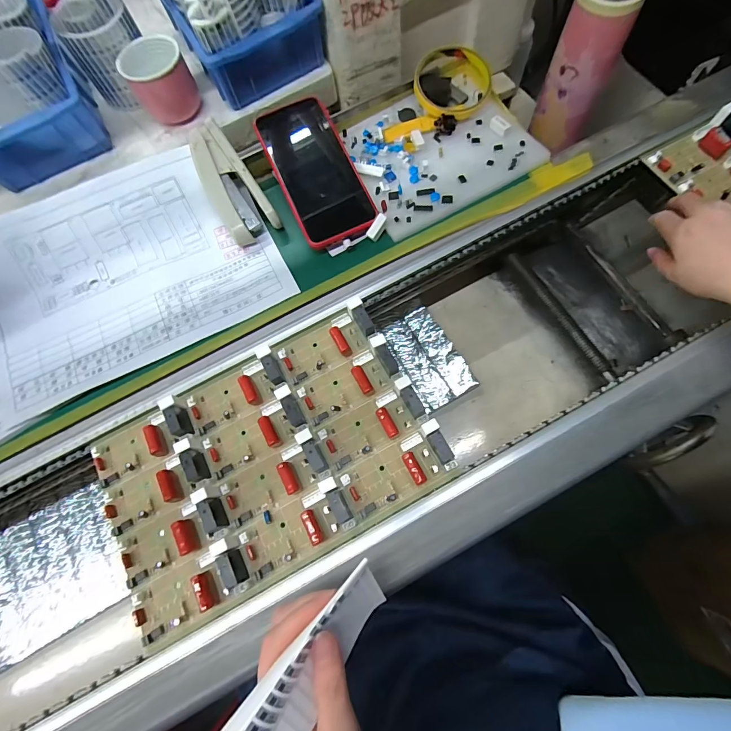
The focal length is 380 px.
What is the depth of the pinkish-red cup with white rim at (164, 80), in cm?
39.1
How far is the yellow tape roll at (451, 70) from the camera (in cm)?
41.2
